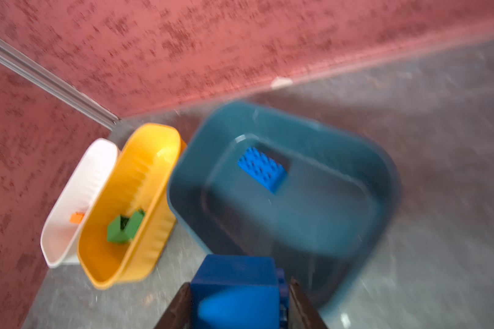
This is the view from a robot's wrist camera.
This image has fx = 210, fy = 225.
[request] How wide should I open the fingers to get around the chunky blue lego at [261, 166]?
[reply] Approximately 1.2 inches
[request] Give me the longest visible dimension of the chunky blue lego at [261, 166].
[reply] Approximately 2.6 inches
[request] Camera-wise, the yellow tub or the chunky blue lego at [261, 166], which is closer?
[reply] The chunky blue lego
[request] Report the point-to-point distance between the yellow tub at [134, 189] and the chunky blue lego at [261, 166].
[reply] Approximately 11.2 inches
